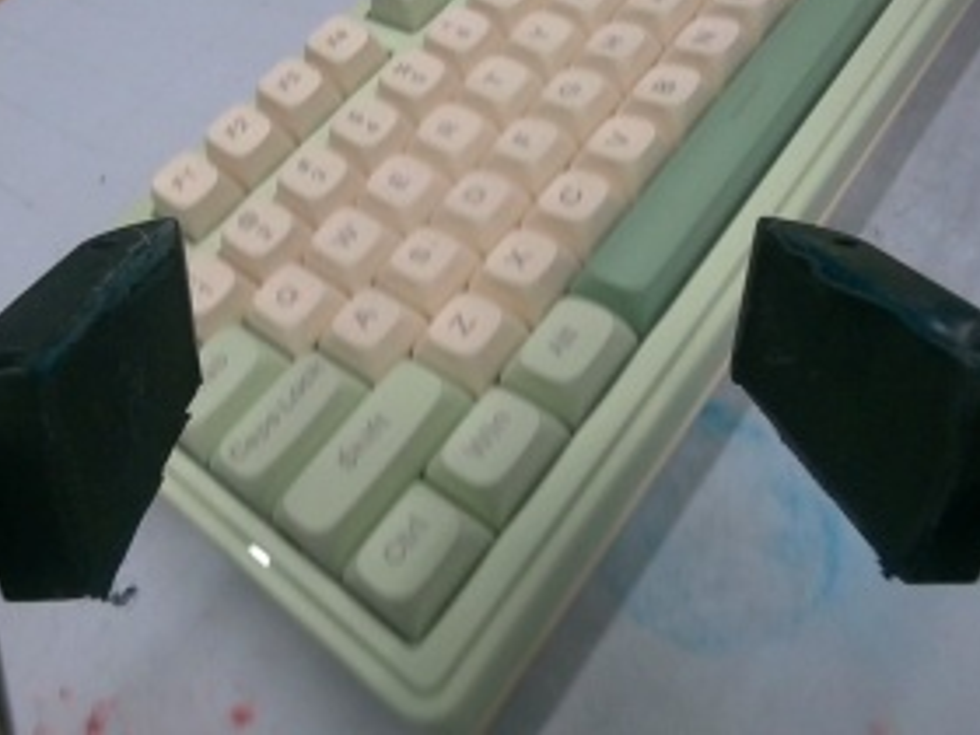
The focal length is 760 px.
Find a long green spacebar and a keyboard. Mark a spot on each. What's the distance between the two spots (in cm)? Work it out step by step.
Long green spacebar: at (642, 267), depth ≈ 14.9 cm
Keyboard: at (610, 78), depth ≈ 18.3 cm
Offset across the image ≈ 4.8 cm
Depth offset = 18.3 - 14.9 = 3.4 cm
Total distance = sqrt(offset across the image^2 + depth offset^2) = sqrt(4.8^2 + 3.4^2) = 5.9 cm
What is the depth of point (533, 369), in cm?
14.1
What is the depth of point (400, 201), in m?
0.17
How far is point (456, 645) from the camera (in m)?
0.12
